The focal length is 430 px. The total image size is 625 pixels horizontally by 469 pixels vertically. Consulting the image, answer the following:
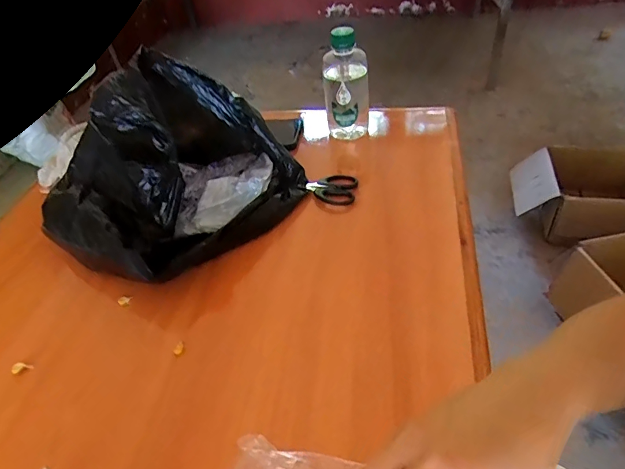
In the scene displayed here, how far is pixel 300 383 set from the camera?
387 millimetres

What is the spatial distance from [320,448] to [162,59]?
1.527 feet

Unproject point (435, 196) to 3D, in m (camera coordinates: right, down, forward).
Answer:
(0.155, -0.048, 0.547)

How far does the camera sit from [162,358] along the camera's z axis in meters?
0.417

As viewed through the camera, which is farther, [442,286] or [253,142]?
[253,142]

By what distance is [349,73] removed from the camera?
0.611 meters

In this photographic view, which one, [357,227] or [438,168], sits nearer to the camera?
[357,227]

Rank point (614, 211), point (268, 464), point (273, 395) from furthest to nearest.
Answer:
point (614, 211), point (273, 395), point (268, 464)

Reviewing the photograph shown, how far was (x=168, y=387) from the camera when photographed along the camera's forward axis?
1.310ft

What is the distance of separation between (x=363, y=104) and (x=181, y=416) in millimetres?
485

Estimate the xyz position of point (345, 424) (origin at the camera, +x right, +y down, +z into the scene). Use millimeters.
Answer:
(27, 156, 357)

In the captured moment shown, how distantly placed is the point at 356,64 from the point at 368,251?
27.8 centimetres

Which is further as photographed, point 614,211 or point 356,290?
point 614,211

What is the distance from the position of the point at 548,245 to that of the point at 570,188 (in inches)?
8.85

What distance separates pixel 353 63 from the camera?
606mm

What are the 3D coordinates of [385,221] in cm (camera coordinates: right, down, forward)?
(8.9, -1.6, 53.0)

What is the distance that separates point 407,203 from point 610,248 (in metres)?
0.808

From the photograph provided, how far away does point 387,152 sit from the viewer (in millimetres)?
639

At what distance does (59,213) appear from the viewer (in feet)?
1.642

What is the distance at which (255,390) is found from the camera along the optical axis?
388mm

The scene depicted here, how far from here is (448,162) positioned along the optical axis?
23.31 inches

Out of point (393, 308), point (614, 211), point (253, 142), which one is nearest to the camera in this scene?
point (393, 308)
